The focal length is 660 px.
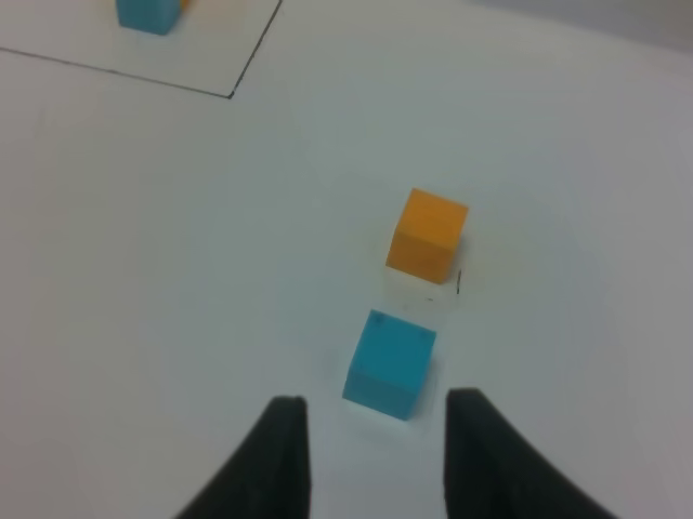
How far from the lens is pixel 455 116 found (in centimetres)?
55.7

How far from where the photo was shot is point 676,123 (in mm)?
589

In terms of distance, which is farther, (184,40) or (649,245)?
(184,40)

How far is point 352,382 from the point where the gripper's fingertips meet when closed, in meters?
0.251

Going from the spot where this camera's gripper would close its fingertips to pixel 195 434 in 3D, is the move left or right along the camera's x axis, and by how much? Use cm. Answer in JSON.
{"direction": "left", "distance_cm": 8.6}

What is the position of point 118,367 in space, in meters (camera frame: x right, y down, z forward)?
(-0.131, 0.061, 0.379)

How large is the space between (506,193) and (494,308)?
0.111 metres

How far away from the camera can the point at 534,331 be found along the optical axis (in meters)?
0.432

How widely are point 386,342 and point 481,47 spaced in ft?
1.213

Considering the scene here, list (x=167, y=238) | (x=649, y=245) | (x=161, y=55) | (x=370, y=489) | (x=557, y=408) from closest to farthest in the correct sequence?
(x=370, y=489) < (x=557, y=408) < (x=167, y=238) < (x=649, y=245) < (x=161, y=55)

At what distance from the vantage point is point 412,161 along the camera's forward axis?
1.694ft

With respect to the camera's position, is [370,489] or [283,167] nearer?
[370,489]

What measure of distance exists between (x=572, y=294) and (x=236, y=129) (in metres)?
0.277

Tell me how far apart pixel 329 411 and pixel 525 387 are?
122 mm

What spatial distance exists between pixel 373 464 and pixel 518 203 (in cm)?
23.9

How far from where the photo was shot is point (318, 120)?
0.531 meters

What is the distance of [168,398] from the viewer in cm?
37.1

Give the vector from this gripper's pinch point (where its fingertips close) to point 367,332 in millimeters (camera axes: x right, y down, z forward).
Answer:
(8, 11, 251)

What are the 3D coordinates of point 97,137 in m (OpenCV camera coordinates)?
(-0.183, -0.090, 0.486)

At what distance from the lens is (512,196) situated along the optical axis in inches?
19.97

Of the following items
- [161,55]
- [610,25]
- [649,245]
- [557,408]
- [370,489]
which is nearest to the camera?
[370,489]

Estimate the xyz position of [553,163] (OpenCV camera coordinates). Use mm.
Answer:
(166, -78, 536)

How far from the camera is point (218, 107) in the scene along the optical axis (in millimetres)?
524

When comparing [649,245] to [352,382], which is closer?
[352,382]

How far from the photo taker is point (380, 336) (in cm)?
37.0

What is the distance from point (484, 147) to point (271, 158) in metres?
0.174

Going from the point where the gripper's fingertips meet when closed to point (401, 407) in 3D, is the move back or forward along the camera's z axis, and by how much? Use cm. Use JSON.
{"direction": "forward", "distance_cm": 25.0}
